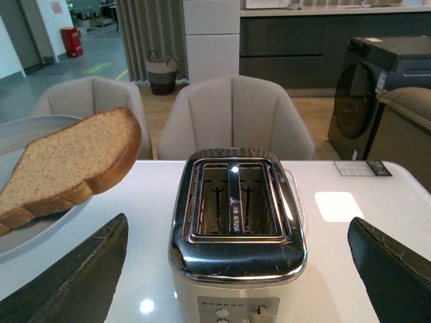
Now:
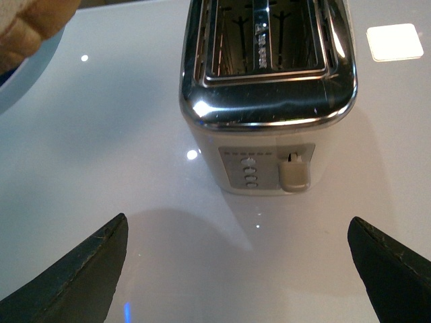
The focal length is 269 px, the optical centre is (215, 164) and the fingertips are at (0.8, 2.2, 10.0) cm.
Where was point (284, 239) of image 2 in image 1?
out of view
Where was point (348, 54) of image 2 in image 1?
[298, 226]
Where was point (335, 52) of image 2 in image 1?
[288, 224]
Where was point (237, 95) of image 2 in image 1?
[217, 252]
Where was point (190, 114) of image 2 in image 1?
[177, 263]
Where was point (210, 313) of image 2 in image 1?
out of view
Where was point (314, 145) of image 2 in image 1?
[278, 299]
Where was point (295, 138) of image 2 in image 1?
[263, 291]
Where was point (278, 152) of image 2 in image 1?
[249, 304]
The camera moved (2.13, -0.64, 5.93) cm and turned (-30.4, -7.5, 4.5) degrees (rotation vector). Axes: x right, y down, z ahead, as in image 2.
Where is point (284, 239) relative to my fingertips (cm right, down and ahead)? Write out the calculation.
Same point in image 1: out of view, so can't triangulate
Depth ≈ 34.1 cm
Right of the camera = (x - centre x) × depth / focal length = (284 - 215) × 34.1 / 269 = 8.7 cm
Down from the camera = (y - centre y) × depth / focal length = (239 - 164) × 34.1 / 269 = 9.5 cm
From the fingertips = (right, down, depth) - fingertips = (8.7, 9.5, 34.1) - (0.8, 2.2, 10.0) = (7.9, 7.3, 24.1) cm
If I closed now, would that point be between the fingertips? no
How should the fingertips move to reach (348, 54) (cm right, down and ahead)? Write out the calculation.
Same point in image 1: (298, 226)
Lens distortion: small, but the shift is too small to rely on once the turn is undone
Depth ≈ 21.9 cm
Right of the camera ≈ 10.9 cm
Down from the camera ≈ -9.1 cm
From the fingertips = (right, down, depth) - fingertips = (10.9, -9.1, 21.9) - (0.8, 2.2, 10.0) = (10.1, -11.3, 11.9) cm
If I closed now, would that point be between the fingertips? no
